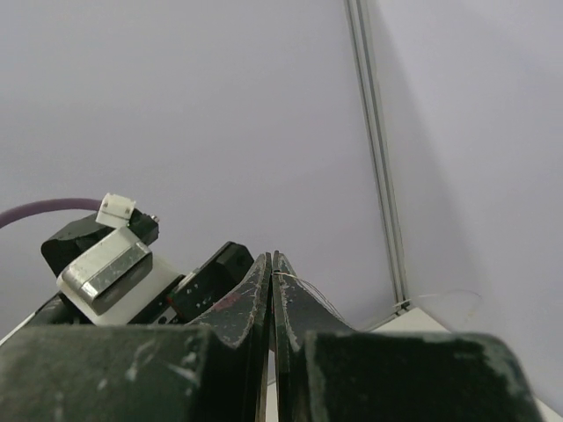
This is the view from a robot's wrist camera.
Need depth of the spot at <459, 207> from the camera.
About 673 mm.
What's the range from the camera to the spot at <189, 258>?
About 755 mm.
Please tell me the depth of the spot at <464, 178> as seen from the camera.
About 636 mm.
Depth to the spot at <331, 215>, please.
About 845 mm.
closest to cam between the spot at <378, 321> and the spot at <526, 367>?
The spot at <526, 367>.
